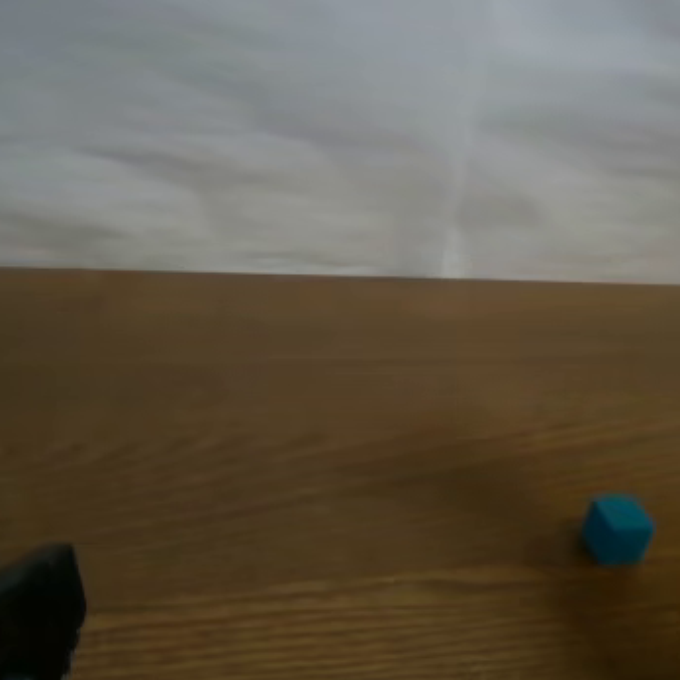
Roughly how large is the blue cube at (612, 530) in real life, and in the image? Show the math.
True span ≈ 3.8 cm
Opposite edges: (581, 530), (653, 530)
Span in pixels = 653 - 581 = 72 px
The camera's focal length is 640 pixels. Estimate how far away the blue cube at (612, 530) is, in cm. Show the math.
Depth = focal length · true span / span in pixels = 640 · 3.8 / 72 = 33.8 cm
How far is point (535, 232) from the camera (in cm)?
68.5
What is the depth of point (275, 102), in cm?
56.0
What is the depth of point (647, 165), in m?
0.67
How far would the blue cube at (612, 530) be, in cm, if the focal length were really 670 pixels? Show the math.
Depth = focal length · true span / span in pixels = 670 · 3.8 / 72 = 35.4 cm
